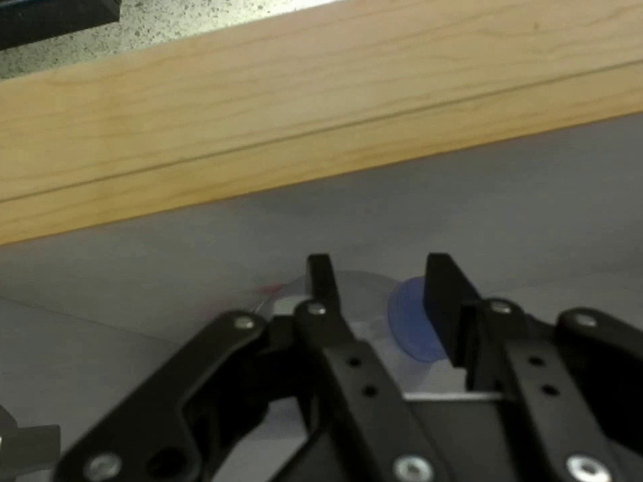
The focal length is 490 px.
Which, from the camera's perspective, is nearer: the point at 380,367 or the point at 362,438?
the point at 362,438

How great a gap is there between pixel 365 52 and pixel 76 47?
0.500m

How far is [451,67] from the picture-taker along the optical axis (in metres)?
0.162

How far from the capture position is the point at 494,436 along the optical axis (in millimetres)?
88

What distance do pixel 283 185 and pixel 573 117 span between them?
9.0 centimetres

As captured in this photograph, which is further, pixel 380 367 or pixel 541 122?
pixel 541 122

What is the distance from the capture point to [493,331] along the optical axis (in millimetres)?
119

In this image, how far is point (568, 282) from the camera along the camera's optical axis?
0.403 meters

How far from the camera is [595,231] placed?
272mm

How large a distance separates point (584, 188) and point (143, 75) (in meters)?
0.177

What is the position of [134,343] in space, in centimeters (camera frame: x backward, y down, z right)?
(-32.6, 6.9, -12.6)

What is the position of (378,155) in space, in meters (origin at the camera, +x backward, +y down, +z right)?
(-0.155, -0.027, 0.018)

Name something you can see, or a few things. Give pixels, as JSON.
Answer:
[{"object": "blue disc", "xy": [408, 320]}]

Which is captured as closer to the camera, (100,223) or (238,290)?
(100,223)

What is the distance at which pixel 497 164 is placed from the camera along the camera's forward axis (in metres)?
0.167

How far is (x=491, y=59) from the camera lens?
6.36 inches

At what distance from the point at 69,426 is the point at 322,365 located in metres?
0.206

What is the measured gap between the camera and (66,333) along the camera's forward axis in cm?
25.3
